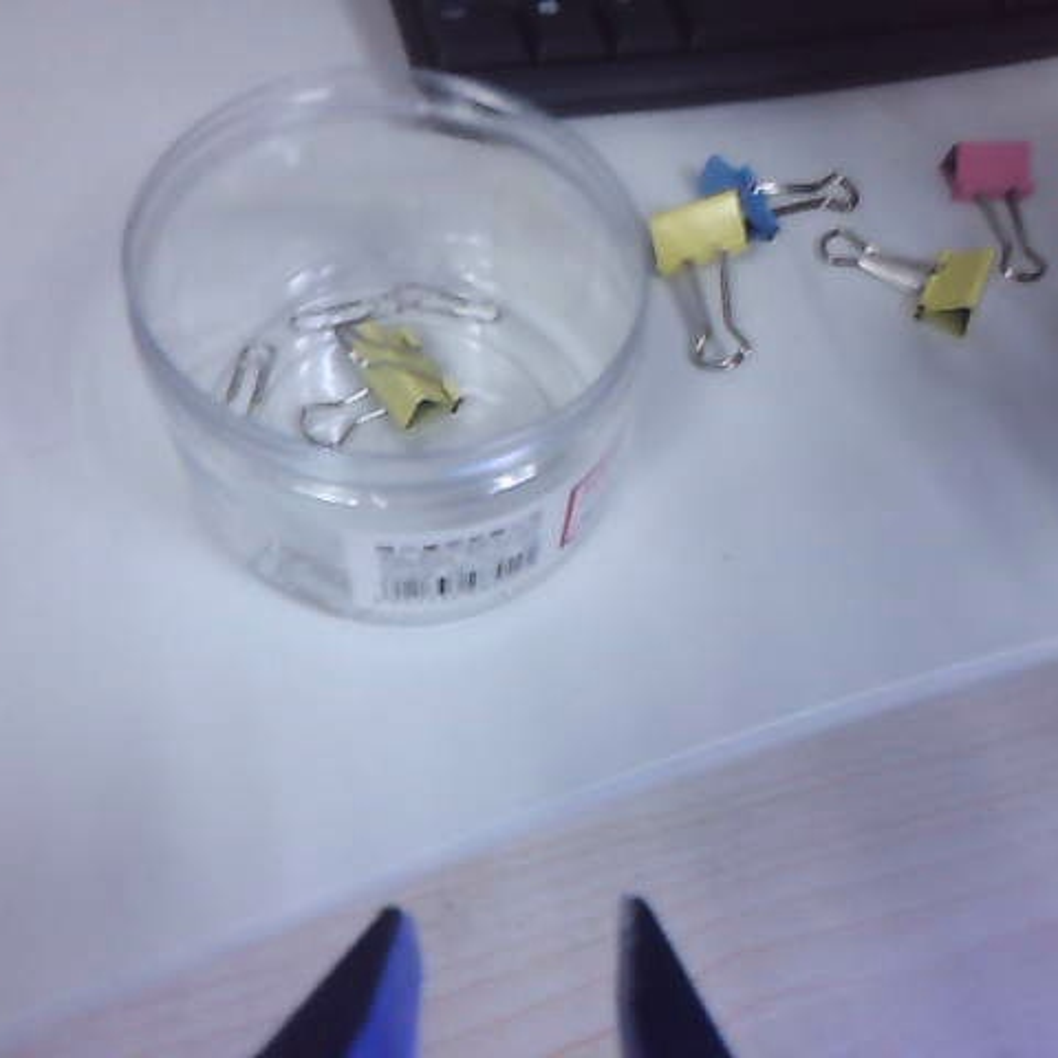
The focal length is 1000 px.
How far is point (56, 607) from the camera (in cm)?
21.7
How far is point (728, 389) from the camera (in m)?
0.270
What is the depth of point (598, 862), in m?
0.265
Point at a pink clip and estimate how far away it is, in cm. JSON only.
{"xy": [984, 170], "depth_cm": 31.5}
